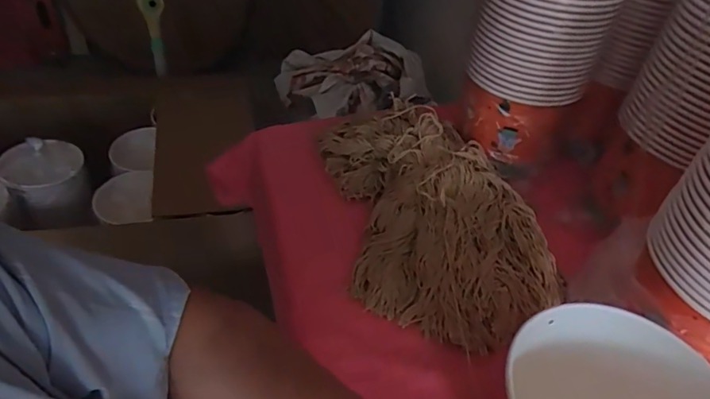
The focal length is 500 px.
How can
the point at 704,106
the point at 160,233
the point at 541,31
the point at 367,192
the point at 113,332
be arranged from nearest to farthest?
the point at 113,332 → the point at 704,106 → the point at 541,31 → the point at 367,192 → the point at 160,233

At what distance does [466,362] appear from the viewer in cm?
48.2

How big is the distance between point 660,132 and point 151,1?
1.25 metres

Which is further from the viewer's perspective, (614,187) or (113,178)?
(113,178)

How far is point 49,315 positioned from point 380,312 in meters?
0.31

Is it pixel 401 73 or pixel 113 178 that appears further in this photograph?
pixel 401 73

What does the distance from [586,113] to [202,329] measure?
528 mm

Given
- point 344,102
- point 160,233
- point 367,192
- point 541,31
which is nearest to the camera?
point 541,31

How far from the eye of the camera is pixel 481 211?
57.3cm

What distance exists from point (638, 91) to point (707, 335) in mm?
293

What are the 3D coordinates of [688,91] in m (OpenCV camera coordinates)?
(0.331, -0.107, 0.500)

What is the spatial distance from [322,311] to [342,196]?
0.564ft

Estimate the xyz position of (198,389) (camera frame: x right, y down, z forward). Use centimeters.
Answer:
(-12.2, 14.8, 39.5)

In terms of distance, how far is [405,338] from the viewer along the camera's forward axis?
0.51m

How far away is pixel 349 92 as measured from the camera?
1.17 m

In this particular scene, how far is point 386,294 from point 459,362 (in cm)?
10.2

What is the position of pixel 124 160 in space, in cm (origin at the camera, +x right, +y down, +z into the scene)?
(-50.3, -8.4, 109.9)

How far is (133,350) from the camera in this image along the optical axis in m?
0.35

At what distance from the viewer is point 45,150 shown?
101.5 cm

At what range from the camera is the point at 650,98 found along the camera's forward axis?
52.4 centimetres

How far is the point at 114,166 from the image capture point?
1036 mm

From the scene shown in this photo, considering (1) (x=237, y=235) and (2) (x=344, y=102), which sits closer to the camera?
(1) (x=237, y=235)

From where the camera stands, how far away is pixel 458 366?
48.2 centimetres
